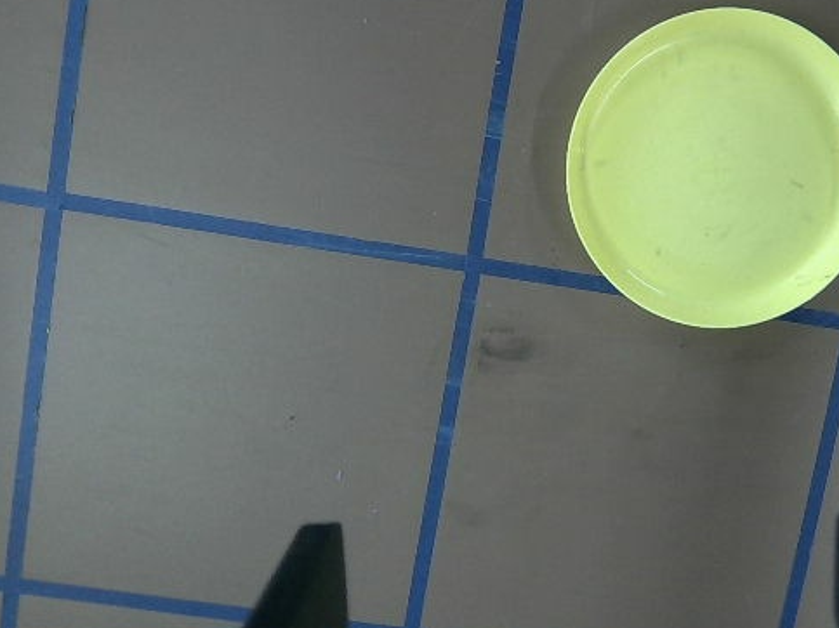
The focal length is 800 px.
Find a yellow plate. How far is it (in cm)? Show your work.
Location: (721, 158)
Edge pixels: (610, 280), (836, 54)
Span in the image = √((836 - 610)² + (280 - 54)²) = 320 px
Physical span ≈ 18.3 cm
Distance from the camera = focal length · physical span / span in the image = 800 · 18.3 / 320 = 45.8 cm
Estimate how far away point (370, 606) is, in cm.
49.9
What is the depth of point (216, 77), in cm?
45.8
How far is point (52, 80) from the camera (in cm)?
45.4
